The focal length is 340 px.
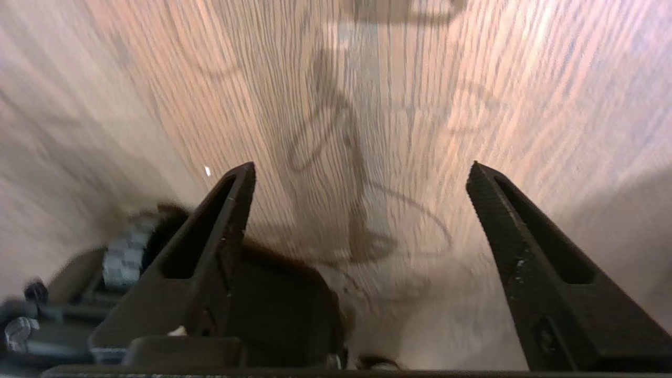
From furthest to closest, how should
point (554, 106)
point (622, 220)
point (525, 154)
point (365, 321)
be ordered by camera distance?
point (365, 321)
point (622, 220)
point (525, 154)
point (554, 106)

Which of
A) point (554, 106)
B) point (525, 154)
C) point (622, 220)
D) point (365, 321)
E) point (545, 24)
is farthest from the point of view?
point (365, 321)

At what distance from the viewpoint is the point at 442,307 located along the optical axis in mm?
628

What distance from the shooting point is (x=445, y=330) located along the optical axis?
71.1 centimetres

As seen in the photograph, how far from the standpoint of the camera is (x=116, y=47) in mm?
315

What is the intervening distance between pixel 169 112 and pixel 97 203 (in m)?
0.27

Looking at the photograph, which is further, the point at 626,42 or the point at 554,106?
the point at 554,106

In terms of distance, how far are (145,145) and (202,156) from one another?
0.07 metres

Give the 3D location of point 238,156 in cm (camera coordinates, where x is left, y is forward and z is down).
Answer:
(11.1, 40.0, -3.3)

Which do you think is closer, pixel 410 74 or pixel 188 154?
pixel 410 74

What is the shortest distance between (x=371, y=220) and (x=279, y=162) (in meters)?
0.15

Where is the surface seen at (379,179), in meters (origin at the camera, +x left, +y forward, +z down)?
(-0.055, 0.397, -0.006)

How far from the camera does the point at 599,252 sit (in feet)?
1.47

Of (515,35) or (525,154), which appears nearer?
(515,35)

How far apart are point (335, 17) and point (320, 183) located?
19.8cm

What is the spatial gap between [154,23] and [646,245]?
620 millimetres

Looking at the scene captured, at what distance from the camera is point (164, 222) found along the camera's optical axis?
454mm

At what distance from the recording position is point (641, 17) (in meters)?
0.24

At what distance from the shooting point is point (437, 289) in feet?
1.91

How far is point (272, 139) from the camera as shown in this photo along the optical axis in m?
0.37

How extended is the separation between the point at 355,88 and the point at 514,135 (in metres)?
0.16

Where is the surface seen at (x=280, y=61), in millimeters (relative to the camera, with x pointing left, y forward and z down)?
(47, 303, -111)

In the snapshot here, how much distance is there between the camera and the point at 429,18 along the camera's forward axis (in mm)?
260
